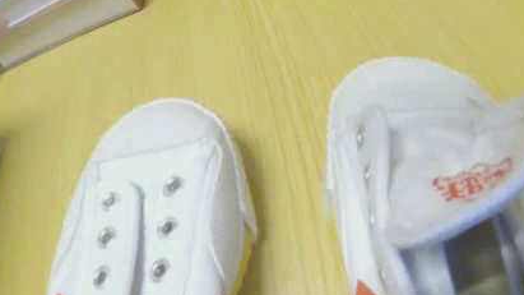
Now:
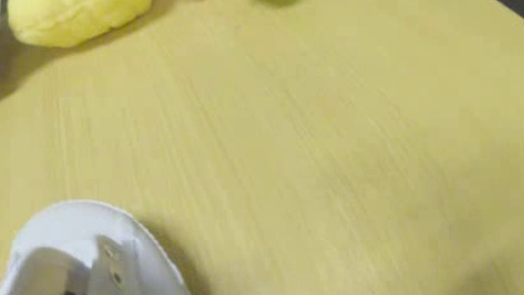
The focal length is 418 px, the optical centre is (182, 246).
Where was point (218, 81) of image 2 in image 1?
[451, 4]
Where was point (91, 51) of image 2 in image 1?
out of view
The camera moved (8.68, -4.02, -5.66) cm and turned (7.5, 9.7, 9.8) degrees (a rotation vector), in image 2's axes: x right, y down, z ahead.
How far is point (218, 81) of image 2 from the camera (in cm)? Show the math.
Same point in image 1: (451, 4)
Lens distortion: too large to triangulate
Depth by eye ≈ 30.0 cm
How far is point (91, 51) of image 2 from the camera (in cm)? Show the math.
Same point in image 1: out of view, so can't triangulate
Depth by eye ≈ 38.1 cm
